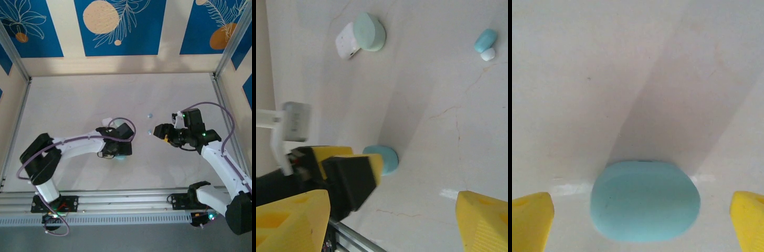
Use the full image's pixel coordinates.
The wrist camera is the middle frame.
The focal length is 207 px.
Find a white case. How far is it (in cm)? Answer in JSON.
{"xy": [345, 42], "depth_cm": 33.4}
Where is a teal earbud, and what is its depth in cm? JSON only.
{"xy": [485, 39], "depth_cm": 18.7}
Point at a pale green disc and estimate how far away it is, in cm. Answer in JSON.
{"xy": [370, 31], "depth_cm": 28.2}
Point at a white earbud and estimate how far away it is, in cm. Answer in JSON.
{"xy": [488, 53], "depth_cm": 19.2}
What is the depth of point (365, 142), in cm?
35.1
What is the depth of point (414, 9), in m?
0.255
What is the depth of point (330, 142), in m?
0.440
